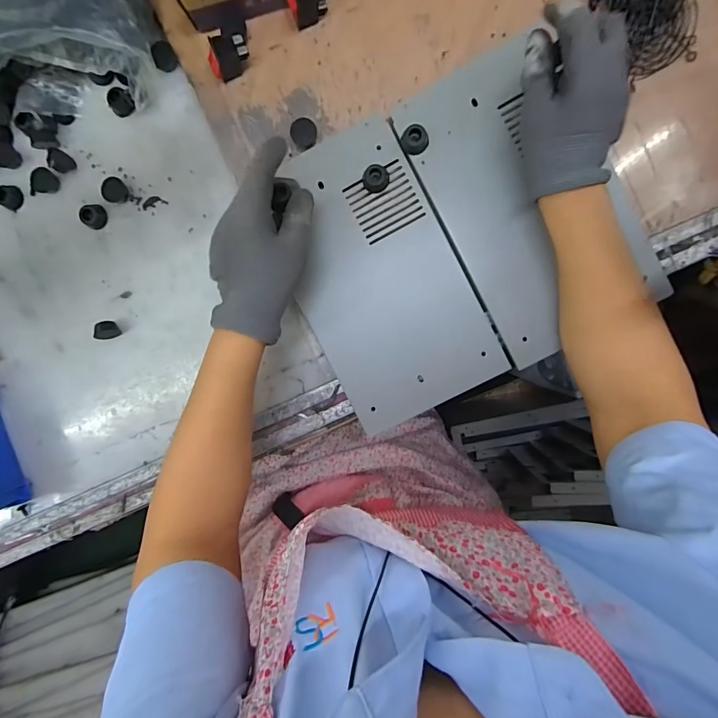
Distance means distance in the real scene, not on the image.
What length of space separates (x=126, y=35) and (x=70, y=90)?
0.302ft

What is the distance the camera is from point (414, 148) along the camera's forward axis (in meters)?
0.366

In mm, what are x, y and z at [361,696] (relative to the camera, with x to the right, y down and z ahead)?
(1, 135, 161)

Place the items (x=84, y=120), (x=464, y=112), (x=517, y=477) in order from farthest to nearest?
(x=517, y=477) → (x=84, y=120) → (x=464, y=112)

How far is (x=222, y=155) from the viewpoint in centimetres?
40.3

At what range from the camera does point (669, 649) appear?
7.16 inches

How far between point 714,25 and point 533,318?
296mm

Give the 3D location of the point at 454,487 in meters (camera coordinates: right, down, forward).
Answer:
(0.110, 0.148, 0.465)

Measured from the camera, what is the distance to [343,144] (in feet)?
1.274

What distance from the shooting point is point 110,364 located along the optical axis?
43.5 cm

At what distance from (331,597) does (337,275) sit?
0.266 meters

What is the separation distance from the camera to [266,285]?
31.8cm

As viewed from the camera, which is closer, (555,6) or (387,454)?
(555,6)

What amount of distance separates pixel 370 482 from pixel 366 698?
12.26 inches

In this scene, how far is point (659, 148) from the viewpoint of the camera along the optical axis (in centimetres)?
37.2

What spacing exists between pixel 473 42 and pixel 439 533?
0.430 meters

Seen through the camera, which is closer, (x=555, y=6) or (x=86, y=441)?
(x=555, y=6)

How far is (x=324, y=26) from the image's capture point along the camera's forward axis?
384mm

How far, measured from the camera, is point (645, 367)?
31.3 cm

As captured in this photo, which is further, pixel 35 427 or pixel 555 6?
pixel 35 427

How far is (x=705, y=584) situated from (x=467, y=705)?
4.98 inches

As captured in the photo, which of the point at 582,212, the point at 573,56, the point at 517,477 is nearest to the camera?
the point at 573,56

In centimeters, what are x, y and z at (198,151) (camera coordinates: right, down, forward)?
(-16.1, -20.7, 40.3)
